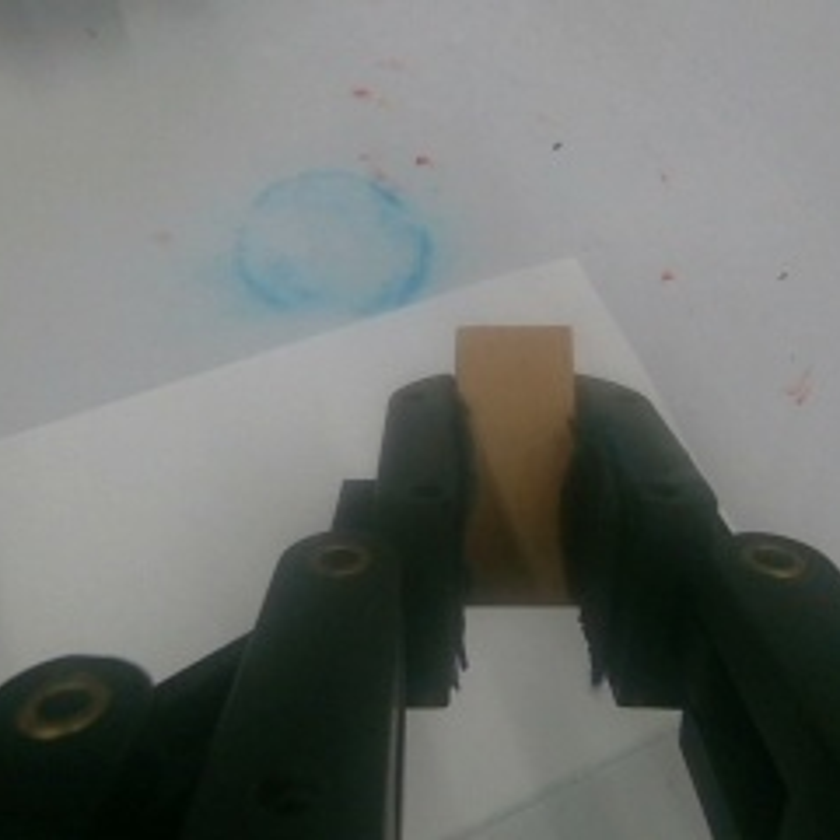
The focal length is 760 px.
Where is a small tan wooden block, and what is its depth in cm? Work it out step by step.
Location: (516, 449)
Opposite edges: (516, 327), (516, 603)
Apparent span = 603 − 327 = 276 px
Physical span ≈ 3.6 cm
Depth = focal length × physical span / apparent span = 760 × 3.6 / 276 = 9.9 cm
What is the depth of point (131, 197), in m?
0.191
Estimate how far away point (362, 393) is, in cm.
17.4
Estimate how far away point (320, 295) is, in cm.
18.4
